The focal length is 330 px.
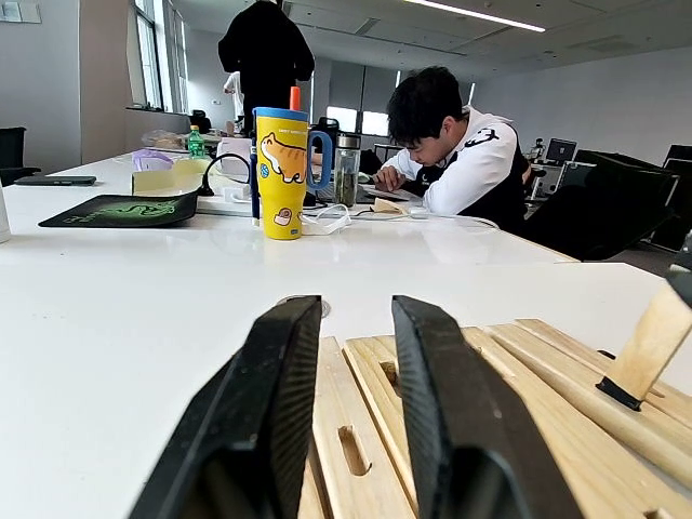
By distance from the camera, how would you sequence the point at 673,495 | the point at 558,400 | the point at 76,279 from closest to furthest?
the point at 673,495 → the point at 558,400 → the point at 76,279

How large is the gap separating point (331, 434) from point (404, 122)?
3.121ft

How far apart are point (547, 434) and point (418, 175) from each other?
1.12 metres

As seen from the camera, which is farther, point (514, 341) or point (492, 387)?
point (514, 341)

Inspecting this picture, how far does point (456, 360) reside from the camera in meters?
0.07

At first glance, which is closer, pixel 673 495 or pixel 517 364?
pixel 673 495

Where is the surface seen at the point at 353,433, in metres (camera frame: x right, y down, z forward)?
(0.000, 0.088, 0.192)

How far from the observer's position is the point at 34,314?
302 mm

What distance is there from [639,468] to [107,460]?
0.962 ft

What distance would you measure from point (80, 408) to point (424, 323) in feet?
0.81

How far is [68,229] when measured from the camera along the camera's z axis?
53.2 cm

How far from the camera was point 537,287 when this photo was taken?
0.48 m

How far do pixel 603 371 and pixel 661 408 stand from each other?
4.3 cm

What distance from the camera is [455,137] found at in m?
0.98

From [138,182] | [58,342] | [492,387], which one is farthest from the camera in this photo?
[138,182]

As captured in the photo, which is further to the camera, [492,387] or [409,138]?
[409,138]

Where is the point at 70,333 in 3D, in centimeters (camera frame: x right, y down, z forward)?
(-24.3, 4.3, 28.1)

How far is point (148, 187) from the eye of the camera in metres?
0.83

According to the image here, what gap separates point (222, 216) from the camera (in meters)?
0.70

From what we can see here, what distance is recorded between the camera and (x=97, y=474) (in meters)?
0.17

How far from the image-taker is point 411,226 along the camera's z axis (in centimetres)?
77.2

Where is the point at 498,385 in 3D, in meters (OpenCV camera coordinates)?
(0.027, 0.019, 0.062)

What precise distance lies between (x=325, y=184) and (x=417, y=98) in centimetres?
48.9
